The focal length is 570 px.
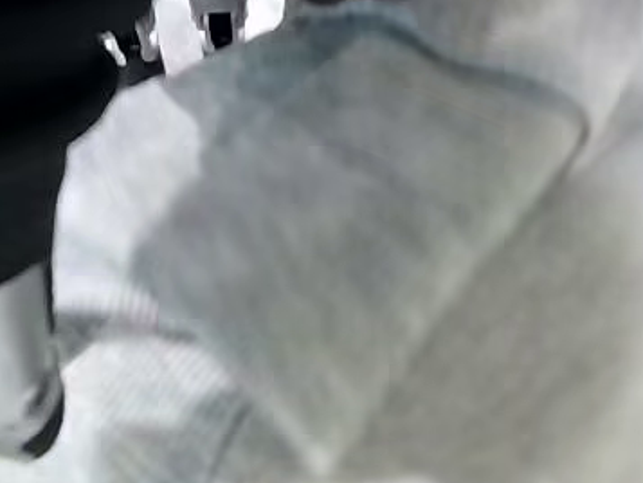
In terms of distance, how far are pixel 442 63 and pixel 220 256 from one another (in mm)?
60

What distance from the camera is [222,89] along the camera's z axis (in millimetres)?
118

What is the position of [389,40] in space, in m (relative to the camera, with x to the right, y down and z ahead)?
(0.014, -0.042, 0.120)

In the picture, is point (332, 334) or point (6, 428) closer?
point (6, 428)

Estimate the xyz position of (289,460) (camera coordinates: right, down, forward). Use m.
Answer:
(-0.007, 0.042, 0.112)

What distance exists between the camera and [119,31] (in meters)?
0.056

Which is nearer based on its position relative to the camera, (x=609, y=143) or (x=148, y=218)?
(x=148, y=218)

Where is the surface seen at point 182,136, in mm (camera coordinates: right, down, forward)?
(-29, -22, 116)

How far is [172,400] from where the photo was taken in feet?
0.365

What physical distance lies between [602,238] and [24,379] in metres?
0.128

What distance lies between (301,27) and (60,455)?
0.331 ft

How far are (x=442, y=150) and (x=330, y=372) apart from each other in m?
0.048

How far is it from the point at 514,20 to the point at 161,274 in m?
0.088

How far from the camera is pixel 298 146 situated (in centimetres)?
11.8

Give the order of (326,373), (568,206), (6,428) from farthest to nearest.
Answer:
1. (568,206)
2. (326,373)
3. (6,428)

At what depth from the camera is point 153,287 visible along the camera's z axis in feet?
0.361

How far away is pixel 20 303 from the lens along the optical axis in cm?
6.7

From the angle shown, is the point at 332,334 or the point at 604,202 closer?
the point at 332,334

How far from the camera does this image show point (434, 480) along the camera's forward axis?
0.390 ft

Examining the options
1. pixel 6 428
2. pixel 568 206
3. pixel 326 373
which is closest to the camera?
pixel 6 428

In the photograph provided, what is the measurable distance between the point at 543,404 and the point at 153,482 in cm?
8.1

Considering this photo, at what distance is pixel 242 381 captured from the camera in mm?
110

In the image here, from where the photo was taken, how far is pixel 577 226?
144 mm
